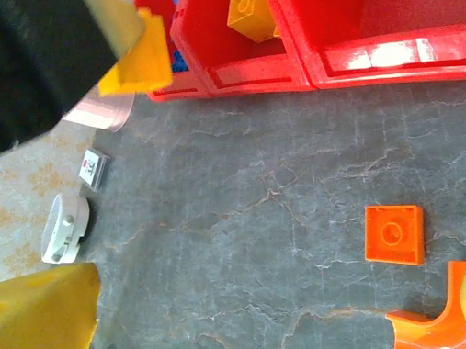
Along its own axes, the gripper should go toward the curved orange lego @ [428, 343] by 0.075 metres to the right and 0.097 metres down.
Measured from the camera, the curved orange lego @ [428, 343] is 0.181 metres away.
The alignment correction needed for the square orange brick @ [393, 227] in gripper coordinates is 0.065 metres to the right and 0.061 metres down.
